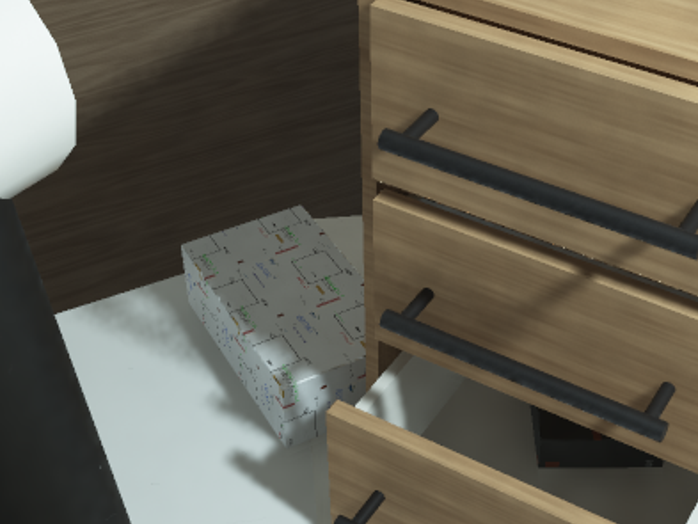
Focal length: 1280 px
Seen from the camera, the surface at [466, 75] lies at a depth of 60.8 cm.
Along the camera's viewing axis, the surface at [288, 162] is 130.2 cm out.
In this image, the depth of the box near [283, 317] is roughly 88.1 cm.
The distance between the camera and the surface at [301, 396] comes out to 84.2 cm.
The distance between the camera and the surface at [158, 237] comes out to 128.4 cm.
